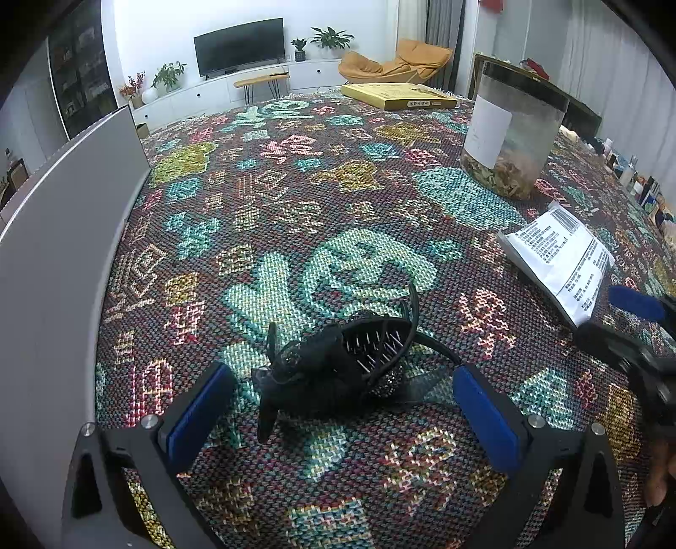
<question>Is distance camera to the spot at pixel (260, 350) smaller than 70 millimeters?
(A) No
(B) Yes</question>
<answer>(A)</answer>
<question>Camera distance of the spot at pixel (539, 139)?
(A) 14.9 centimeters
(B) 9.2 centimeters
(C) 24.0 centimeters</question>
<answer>(A)</answer>
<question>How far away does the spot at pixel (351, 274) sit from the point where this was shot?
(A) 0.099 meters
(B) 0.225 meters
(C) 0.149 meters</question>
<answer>(C)</answer>
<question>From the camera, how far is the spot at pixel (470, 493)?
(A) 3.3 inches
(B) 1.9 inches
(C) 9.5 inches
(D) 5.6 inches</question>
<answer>(A)</answer>
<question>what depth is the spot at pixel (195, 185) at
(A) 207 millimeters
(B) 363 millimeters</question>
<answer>(A)</answer>
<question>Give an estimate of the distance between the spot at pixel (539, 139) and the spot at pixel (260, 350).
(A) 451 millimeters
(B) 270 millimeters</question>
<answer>(B)</answer>
